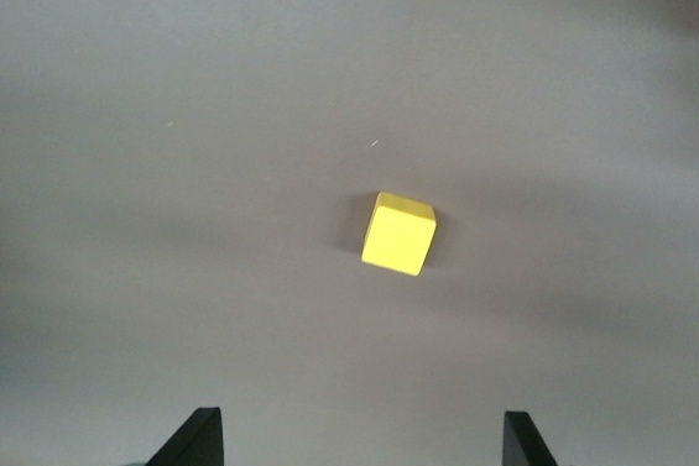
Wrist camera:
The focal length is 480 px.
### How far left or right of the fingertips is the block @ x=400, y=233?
Right 14 mm.

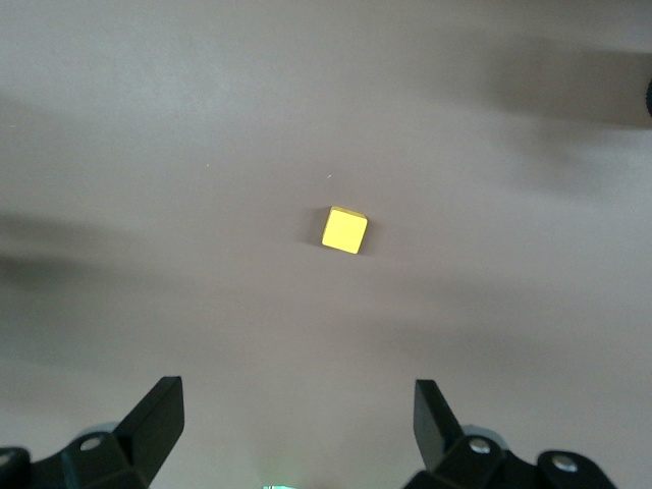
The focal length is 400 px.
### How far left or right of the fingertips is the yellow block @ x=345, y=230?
Right 37 mm.

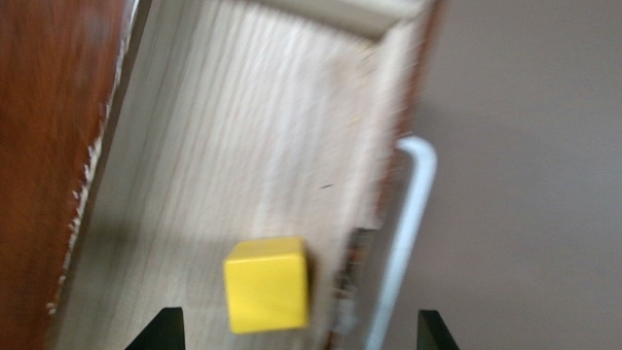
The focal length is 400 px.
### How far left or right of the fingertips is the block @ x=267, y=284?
Left 28 mm.

